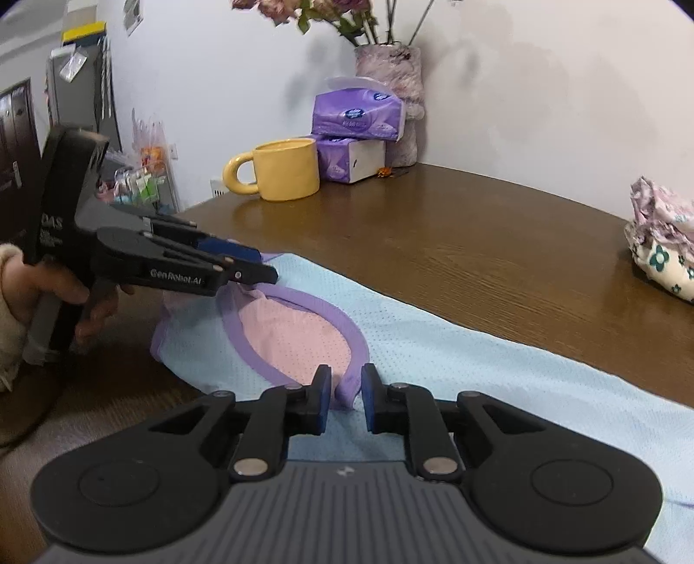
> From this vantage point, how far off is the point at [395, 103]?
Estimated at 14.7 inches.
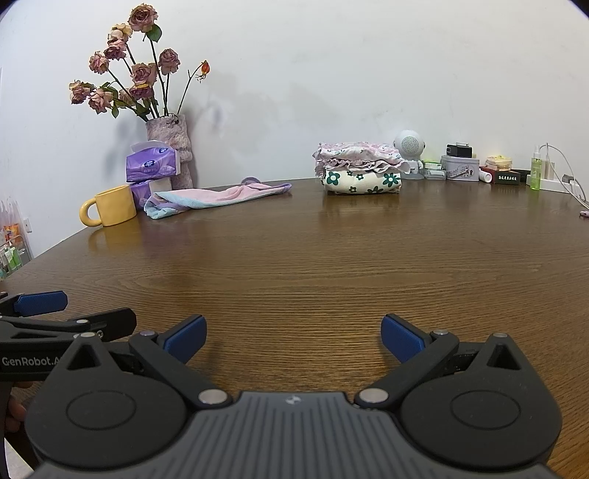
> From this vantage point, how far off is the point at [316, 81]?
Estimated at 26.1 inches.
